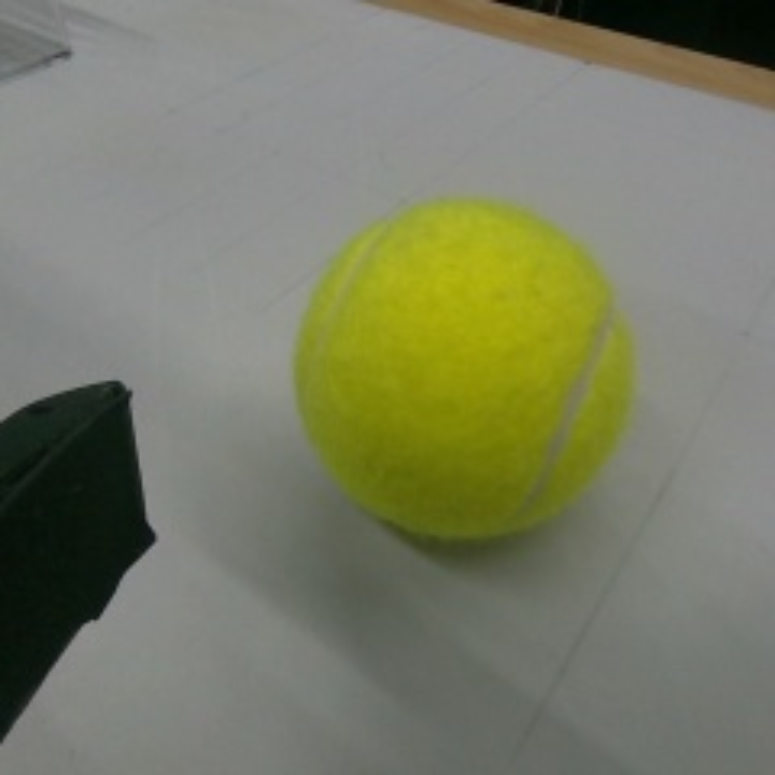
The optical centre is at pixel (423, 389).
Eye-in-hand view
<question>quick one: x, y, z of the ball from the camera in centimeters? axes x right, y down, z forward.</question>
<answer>(0.6, -0.3, 10.9)</answer>
